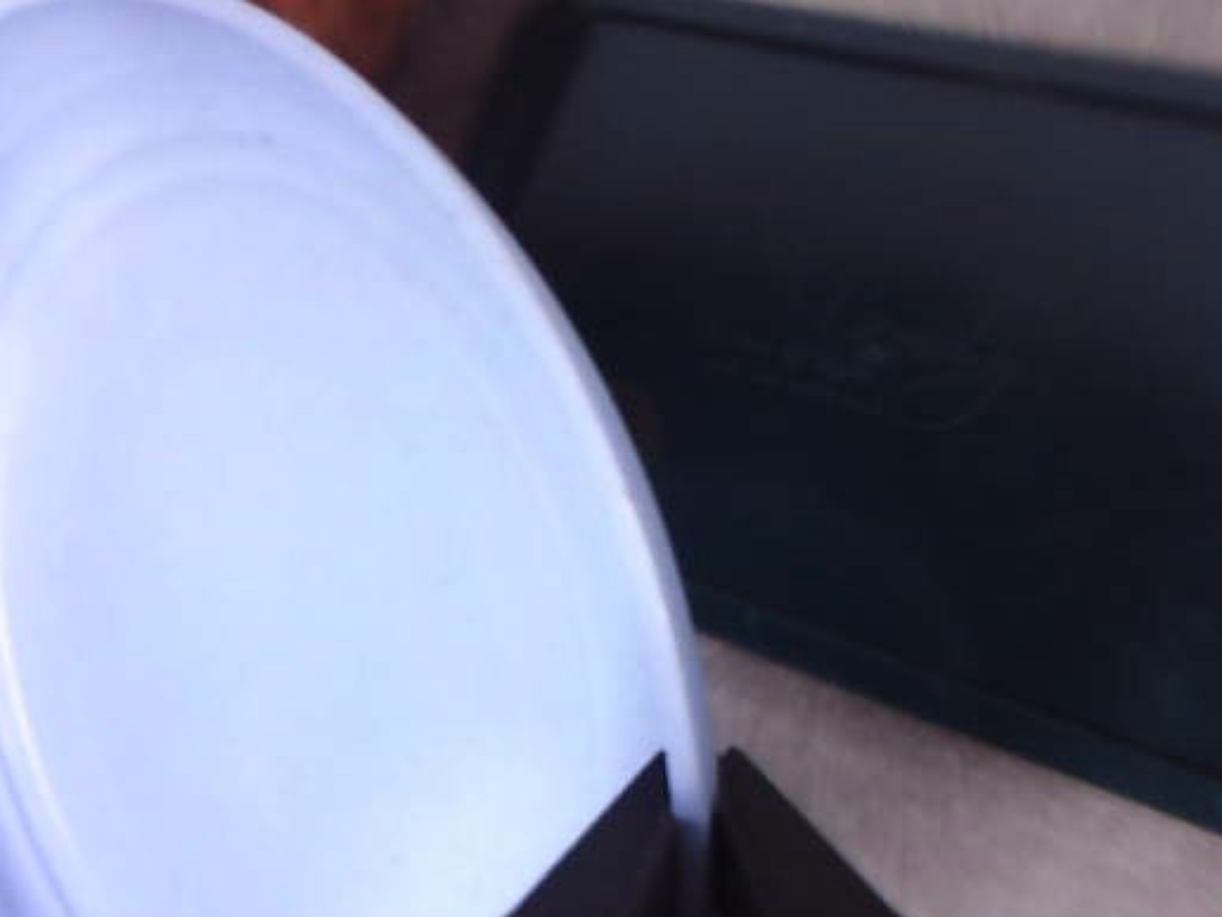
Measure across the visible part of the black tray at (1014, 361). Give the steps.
Actual size ≈ 16.2 cm
Edge pixels: (906, 704), (1009, 49)
Size in the image = √((1009 − 906)² + (704 − 49)²) = 663 px
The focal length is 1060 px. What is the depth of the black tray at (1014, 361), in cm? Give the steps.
Distance = focal length × actual size ÷ size in the image = 1060 × 16.2 ÷ 663 = 25.9 cm
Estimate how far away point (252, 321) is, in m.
0.162
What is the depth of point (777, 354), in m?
0.273
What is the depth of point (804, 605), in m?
0.262
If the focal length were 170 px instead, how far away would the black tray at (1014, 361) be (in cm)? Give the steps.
Distance = focal length × actual size ÷ size in the image = 170 × 16.2 ÷ 663 = 4.2 cm
